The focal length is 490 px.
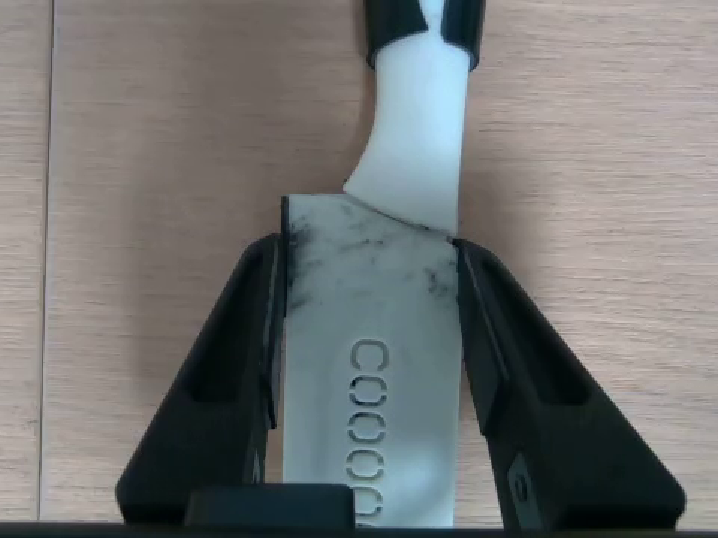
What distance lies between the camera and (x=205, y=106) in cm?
14.4

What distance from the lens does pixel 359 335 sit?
123 mm

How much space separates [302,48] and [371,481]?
124mm

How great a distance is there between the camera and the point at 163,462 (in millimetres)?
68

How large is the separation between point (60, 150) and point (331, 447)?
0.380ft

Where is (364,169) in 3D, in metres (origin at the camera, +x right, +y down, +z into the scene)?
(0.001, -0.026, 0.127)

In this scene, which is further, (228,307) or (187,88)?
(187,88)

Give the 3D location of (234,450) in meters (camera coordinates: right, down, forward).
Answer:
(-0.018, 0.027, 0.070)

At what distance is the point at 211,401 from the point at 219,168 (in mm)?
83

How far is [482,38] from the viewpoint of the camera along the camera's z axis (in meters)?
0.149

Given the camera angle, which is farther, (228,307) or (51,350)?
(51,350)

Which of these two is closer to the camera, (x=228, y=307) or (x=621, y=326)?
(x=228, y=307)

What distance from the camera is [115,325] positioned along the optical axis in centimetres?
13.8

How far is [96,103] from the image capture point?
0.142 metres

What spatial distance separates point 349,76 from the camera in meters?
0.147

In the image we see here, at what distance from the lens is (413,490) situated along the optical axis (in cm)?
12.4

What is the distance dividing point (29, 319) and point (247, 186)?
2.92 inches

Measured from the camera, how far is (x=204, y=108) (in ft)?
0.472

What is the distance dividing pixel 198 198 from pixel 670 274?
14.6 centimetres

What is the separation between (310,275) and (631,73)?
0.387ft

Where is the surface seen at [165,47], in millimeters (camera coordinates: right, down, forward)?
(-59, -67, 144)
